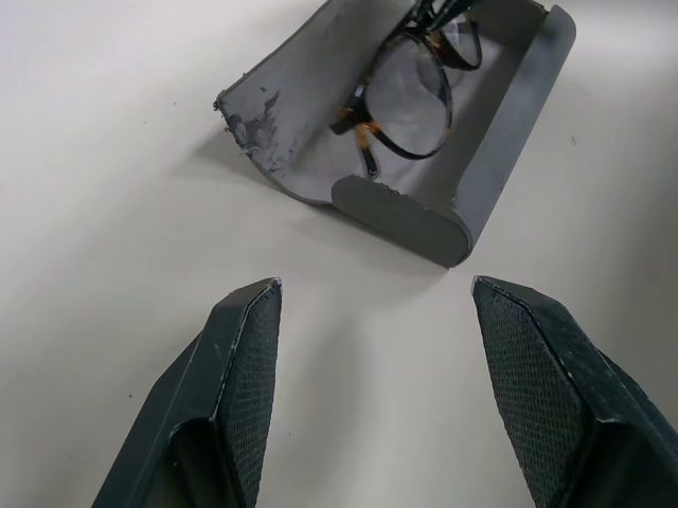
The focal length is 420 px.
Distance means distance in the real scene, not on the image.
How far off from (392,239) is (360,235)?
0.01 meters

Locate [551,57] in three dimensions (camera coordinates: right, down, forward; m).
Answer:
(0.101, -0.096, 0.200)

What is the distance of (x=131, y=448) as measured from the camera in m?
0.06

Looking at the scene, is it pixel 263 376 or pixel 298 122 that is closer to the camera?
pixel 263 376

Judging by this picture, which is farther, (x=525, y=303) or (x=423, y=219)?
(x=423, y=219)

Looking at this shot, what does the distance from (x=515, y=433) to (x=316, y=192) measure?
133 millimetres

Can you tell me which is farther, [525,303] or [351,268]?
[351,268]

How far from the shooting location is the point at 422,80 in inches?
7.27

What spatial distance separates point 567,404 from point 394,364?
82 mm

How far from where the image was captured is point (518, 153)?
0.567 feet

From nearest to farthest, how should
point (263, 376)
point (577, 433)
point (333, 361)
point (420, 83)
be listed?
point (577, 433) → point (263, 376) → point (333, 361) → point (420, 83)

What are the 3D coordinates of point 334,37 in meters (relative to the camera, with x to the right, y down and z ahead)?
(-0.004, -0.106, 0.201)

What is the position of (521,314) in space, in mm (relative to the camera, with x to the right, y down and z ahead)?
(34, 11, 78)

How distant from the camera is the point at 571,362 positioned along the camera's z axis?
0.07m

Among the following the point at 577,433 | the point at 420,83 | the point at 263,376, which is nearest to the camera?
the point at 577,433

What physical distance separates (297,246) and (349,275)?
2.6 centimetres

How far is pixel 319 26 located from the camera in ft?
0.63

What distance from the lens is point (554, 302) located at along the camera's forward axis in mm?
78

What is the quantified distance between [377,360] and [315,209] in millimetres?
74

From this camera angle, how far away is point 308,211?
183mm

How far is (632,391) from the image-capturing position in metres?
0.06

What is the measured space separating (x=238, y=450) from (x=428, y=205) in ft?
0.35

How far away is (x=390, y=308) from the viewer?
155 mm
